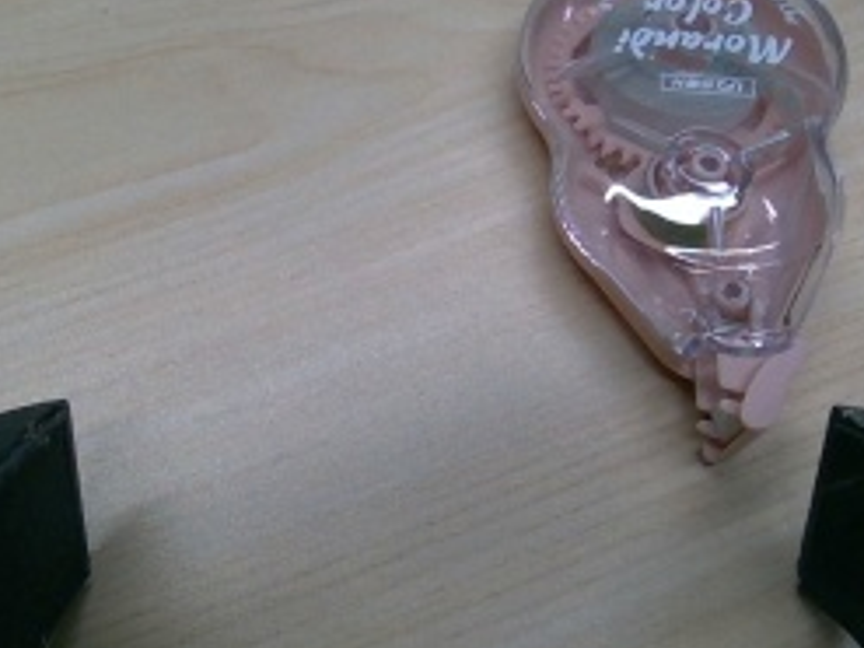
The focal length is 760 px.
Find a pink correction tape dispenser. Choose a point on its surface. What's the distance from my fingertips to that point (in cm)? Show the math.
Where the fingertips would meet: pixel (443, 439), depth ≈ 11.2 cm
Pink correction tape dispenser: pixel (687, 71), depth ≈ 12.4 cm
Forward = object depth − fingertip depth = 12.4 − 11.2 = 1.2 cm
Right of the fingertips ≈ 4.1 cm
Down from the fingertips ≈ -6.0 cm
Total distance = √(forward² + right² + down²) = √(1.2² + 4.1² + (-6.0)²) = 7.4 cm
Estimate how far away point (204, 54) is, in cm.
14.3
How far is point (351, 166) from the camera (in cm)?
13.0
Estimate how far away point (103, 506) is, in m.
0.104
